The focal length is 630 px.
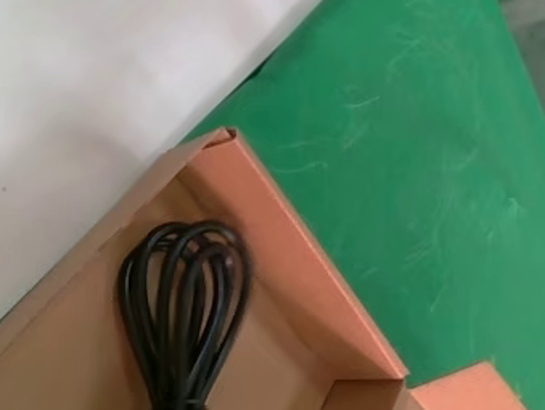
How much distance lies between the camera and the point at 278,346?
0.35m

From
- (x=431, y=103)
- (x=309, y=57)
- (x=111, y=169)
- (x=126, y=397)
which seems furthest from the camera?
(x=431, y=103)

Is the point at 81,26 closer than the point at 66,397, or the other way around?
the point at 66,397

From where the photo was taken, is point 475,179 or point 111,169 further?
point 475,179

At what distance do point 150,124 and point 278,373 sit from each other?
150mm

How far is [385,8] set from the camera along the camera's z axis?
47.9 cm

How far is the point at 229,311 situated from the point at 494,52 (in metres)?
0.44

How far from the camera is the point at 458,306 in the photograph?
492 mm

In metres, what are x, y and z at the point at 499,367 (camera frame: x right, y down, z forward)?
(0.196, 0.140, 0.523)

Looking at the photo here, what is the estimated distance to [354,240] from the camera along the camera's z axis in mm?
410

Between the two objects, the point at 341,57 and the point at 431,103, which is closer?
the point at 341,57

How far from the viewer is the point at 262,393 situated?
1.093 feet

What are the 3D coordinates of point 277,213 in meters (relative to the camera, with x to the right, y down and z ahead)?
(0.002, 0.004, 0.291)

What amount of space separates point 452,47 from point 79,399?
0.43 metres

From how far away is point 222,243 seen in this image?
29.3 cm

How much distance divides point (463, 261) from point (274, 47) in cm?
23.3

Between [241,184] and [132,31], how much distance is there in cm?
10.9

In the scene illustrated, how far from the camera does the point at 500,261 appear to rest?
554mm

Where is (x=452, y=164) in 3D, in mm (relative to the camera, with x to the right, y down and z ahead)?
(148, -33, 517)

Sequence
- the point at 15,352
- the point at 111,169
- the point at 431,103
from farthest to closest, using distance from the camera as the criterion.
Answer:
the point at 431,103
the point at 111,169
the point at 15,352

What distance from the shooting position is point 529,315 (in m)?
0.58

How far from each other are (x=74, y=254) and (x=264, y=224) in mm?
86

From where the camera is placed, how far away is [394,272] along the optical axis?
43.6 centimetres
